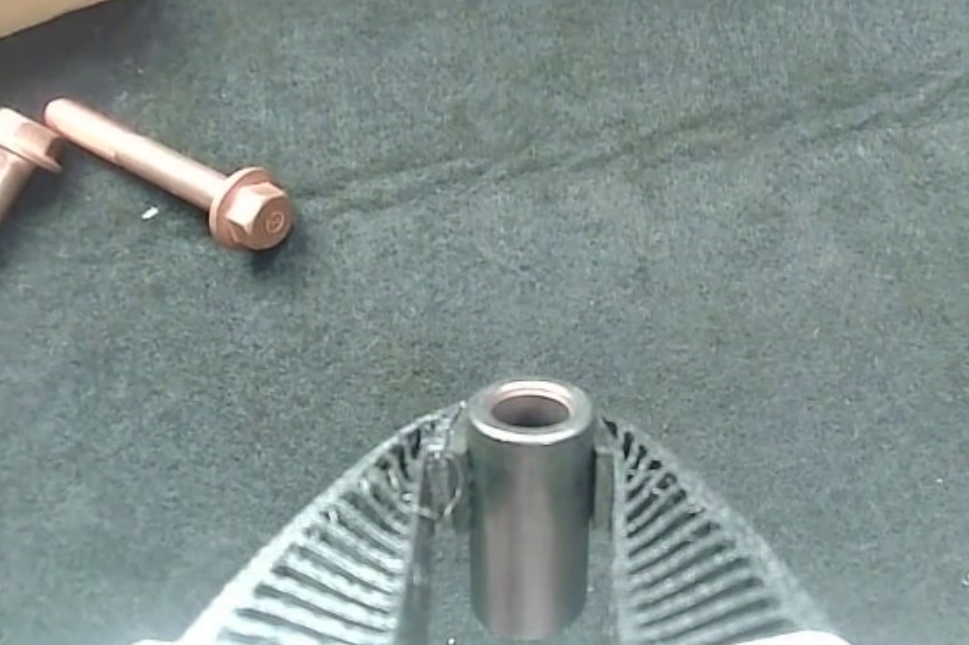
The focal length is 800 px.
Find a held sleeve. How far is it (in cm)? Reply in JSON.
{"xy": [531, 536], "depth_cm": 12.0}
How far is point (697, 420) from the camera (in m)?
0.18
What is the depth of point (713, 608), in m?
0.09
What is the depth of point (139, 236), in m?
0.21
